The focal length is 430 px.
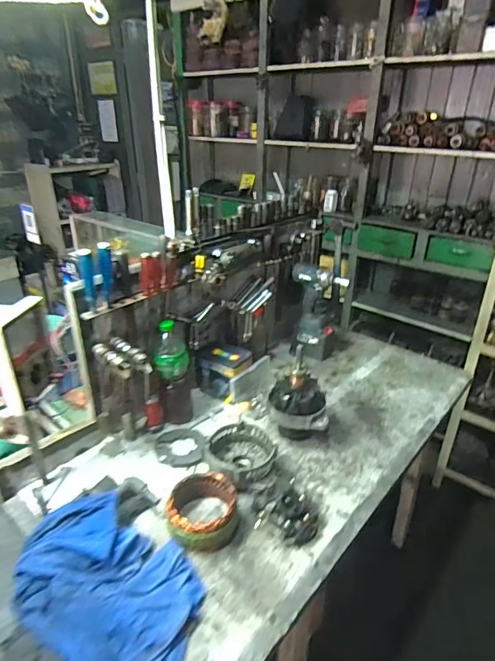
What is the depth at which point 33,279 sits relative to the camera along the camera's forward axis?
2.057 meters

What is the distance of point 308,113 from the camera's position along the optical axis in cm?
230.4

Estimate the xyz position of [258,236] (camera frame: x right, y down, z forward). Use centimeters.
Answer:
(3.1, -26.7, 122.2)

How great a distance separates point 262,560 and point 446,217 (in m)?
1.699

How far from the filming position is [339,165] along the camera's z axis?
2.257m

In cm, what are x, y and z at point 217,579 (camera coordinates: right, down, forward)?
(-5.2, 42.8, 73.5)

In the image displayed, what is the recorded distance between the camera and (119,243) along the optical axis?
160.6cm

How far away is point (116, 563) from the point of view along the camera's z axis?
0.725 metres

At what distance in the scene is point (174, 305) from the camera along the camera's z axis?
1071 mm

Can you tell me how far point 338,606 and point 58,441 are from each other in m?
1.059

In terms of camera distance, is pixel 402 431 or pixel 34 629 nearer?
pixel 34 629

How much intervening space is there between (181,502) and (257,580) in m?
0.214

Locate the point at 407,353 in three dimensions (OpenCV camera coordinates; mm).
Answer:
(530, 76, 1413)

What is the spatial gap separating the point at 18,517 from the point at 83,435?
208 mm

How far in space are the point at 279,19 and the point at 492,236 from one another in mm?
1459

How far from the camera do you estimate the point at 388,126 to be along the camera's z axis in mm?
2083

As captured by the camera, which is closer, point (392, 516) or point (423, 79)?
point (392, 516)

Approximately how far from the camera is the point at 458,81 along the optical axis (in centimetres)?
185.8

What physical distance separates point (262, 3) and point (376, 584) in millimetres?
2538

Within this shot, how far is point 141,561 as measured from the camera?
751 millimetres

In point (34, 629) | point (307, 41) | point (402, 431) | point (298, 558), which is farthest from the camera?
point (307, 41)

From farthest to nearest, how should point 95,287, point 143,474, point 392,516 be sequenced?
point 392,516 > point 143,474 > point 95,287

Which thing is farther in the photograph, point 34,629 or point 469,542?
point 469,542
